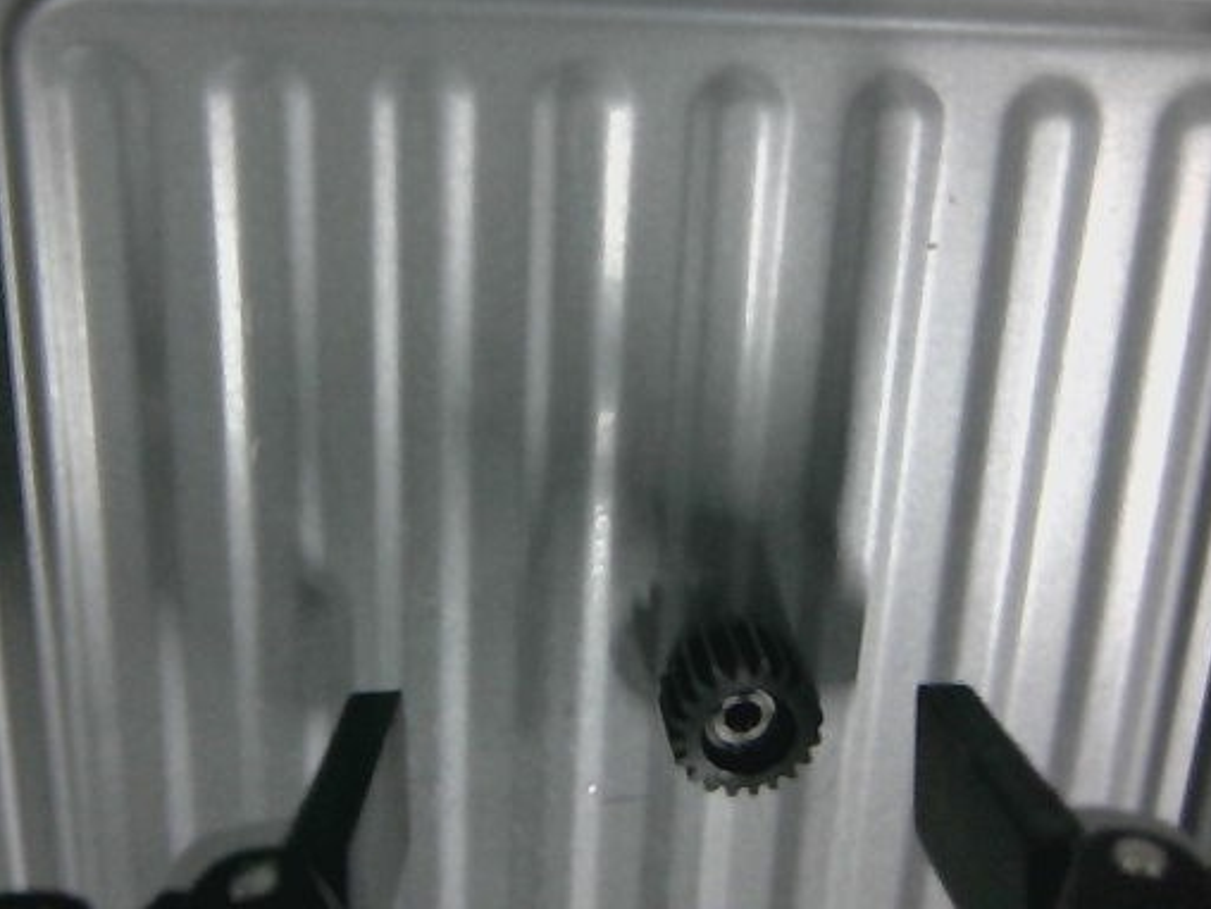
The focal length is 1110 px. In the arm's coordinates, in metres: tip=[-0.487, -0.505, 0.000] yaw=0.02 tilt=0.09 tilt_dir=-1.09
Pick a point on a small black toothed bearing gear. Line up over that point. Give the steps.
Small black toothed bearing gear: at (742, 712)
Going straight down, the gripper lands at: (656, 735)
Offset right in the image ≈ 0.012 m
Offset up in the image ≈ 0.006 m
Image right, in the arm's axes = (cos(yaw), sin(yaw)) = (cos(0.02), sin(0.02)) = (1.000, 0.020)
Image up, in the arm's axes = (-sin(yaw), cos(yaw)) = (-0.020, 1.000)
Move = offset right × image right + offset up × image up = 0.012 × (1.000, 0.020) + 0.006 × (-0.020, 1.000) = (0.012, 0.006) m
Target = tip + move = (-0.487, -0.505) + (0.012, 0.006) = (-0.475, -0.499) m
Distance to move = √(0.012² + 0.006²) = 0.013 m
Lined up before moving (within 0.02 m)? 0.013 < 0.02, so yes
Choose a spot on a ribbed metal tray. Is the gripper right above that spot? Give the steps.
Ribbed metal tray: at (418, 254)
Going straight down, the gripper lands at: (656, 735)
Offset right in the image ≈ -0.031 m
Offset up in the image ≈ 0.071 m
Image right, in the arm's axes = (cos(yaw), sin(yaw)) = (cos(0.02), sin(0.02)) = (1.000, 0.020)
Image up, in the arm's axes = (-sin(yaw), cos(yaw)) = (-0.020, 1.000)
Move = offset right × image right + offset up × image up = -0.031 × (1.000, 0.020) + 0.071 × (-0.020, 1.000) = (-0.032, 0.070) m
Target = tip + move = (-0.487, -0.505) + (-0.032, 0.070) = (-0.519, -0.435) m
Distance to move = √((-0.032)² + 0.070²) = 0.077 m
Lined up (within 0.02 m)? 0.077 ≥ 0.02, so no
